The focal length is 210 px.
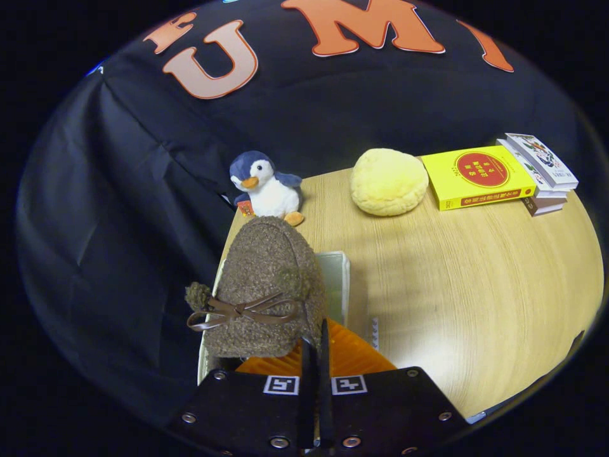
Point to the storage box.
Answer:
(340, 279)

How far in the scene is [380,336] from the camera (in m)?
0.28

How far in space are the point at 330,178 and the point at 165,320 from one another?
816 millimetres

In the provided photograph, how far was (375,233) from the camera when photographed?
0.41 m

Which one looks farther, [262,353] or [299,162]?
[299,162]

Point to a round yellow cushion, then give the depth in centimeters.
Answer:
(388, 181), 34.7 centimeters

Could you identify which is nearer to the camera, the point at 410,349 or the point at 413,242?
the point at 410,349

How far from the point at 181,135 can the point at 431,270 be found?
905mm

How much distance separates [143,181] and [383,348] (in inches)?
36.36

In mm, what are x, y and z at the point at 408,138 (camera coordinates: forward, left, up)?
(491, -290, 299)

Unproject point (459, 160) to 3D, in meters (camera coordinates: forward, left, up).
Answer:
(0.375, -0.368, 0.194)

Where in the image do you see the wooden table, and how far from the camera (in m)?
[476,285], 0.258 m

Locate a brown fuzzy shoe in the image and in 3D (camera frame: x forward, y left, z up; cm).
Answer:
(266, 279), at (13.3, 2.5, -3.9)

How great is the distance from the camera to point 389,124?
1.542 feet

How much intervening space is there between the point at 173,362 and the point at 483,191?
113.8 cm

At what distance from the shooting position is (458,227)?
338mm

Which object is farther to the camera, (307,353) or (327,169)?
(327,169)

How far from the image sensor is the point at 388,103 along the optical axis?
1.366 ft

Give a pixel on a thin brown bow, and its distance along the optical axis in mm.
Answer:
[241,311], 115 mm

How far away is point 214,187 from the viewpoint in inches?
32.14

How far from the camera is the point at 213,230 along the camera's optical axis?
0.86 meters

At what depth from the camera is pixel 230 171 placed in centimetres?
42.2

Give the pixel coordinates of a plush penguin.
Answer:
(266, 187)
